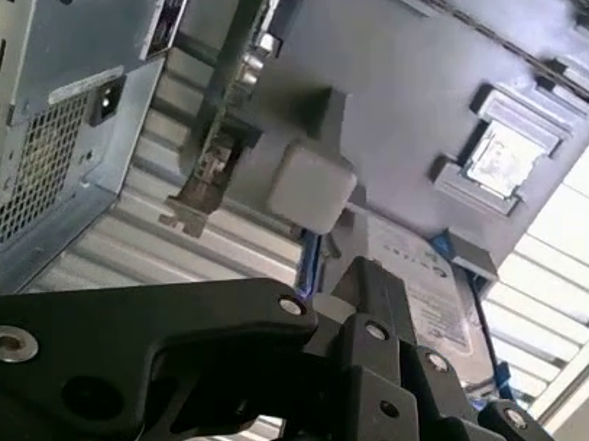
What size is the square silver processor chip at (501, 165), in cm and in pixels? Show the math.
Physical size ≈ 3.6 cm
Edge pixels: (488, 188), (520, 133)
Size in the image = √((520 − 488)² + (188 − 133)²) = 64 px
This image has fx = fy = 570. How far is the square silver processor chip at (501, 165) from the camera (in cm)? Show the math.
Distance = focal length × physical size / size in the image = 570 × 3.6 / 64 = 32.1 cm
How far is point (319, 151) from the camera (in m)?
0.215
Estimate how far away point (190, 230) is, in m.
0.246
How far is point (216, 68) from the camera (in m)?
0.327
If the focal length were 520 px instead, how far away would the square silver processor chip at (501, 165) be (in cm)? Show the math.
Distance = focal length × physical size / size in the image = 520 × 3.6 / 64 = 29.2 cm
